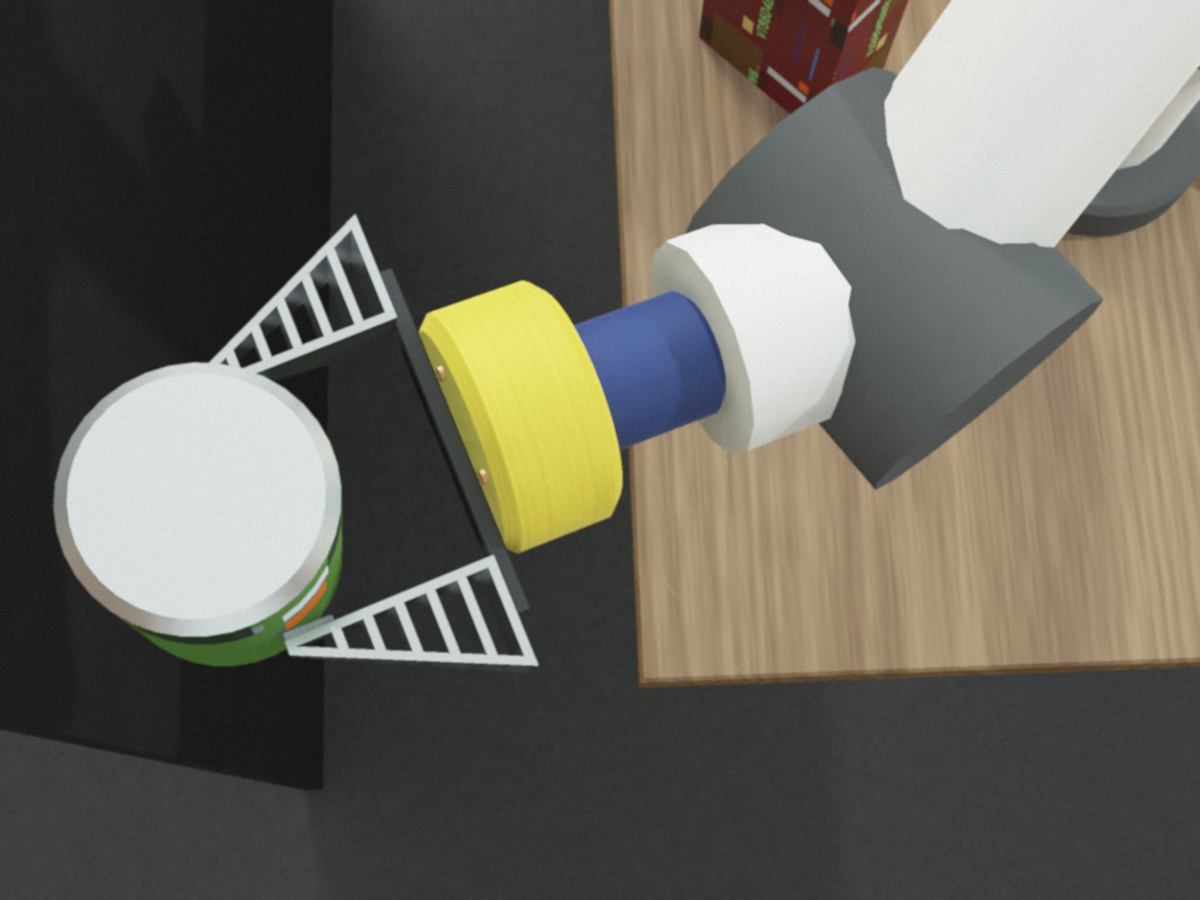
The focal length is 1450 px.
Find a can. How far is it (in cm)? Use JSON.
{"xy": [203, 511], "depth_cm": 38.1}
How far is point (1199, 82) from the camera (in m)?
0.71
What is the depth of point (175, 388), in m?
0.39
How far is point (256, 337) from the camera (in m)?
0.44
